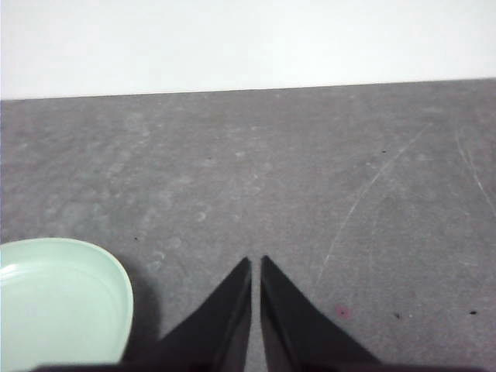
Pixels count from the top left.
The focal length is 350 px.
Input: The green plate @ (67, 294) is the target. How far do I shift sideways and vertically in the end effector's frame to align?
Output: left by 14.5 cm, down by 10.5 cm
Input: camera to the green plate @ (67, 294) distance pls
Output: approximately 27.2 cm
